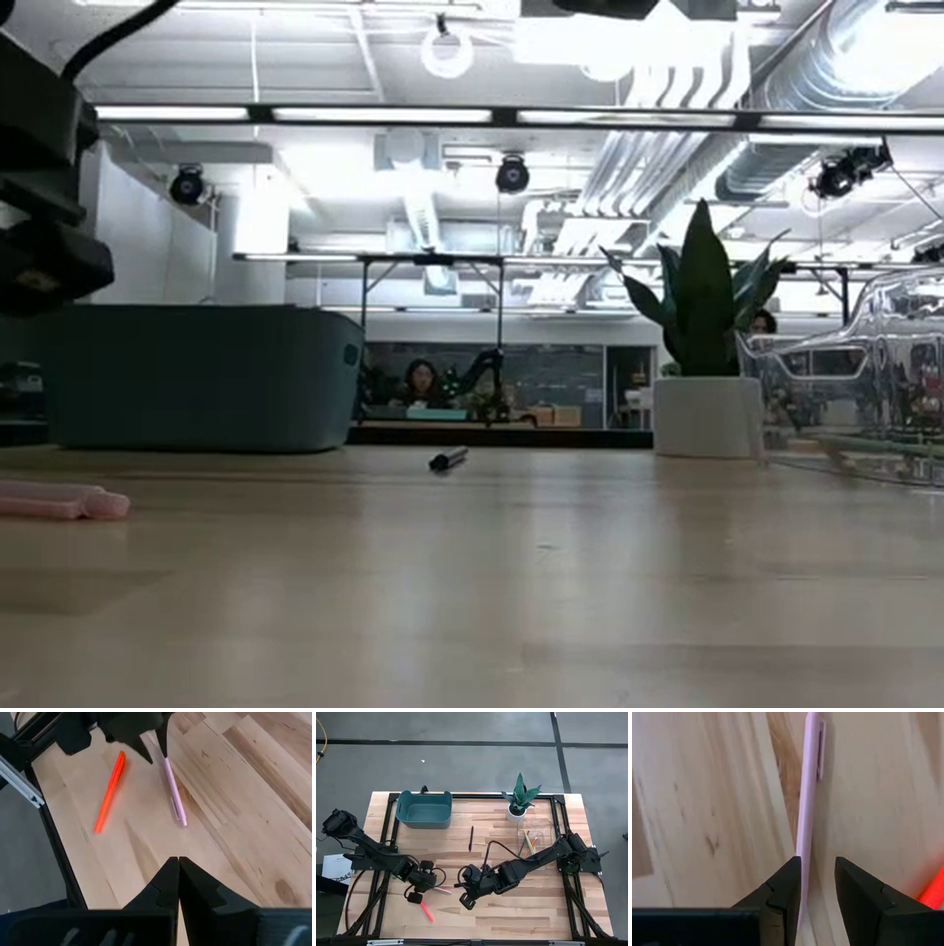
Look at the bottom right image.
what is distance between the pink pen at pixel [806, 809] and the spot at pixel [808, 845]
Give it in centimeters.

It's about 2.3 cm.

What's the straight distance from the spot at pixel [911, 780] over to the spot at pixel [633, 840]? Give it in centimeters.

Looks like 18.3 cm.

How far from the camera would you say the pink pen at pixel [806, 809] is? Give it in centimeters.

13.5 cm from the camera.

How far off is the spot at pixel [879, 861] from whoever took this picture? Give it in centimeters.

13.6 cm or so.

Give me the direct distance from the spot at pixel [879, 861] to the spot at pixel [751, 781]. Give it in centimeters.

About 9.9 cm apart.

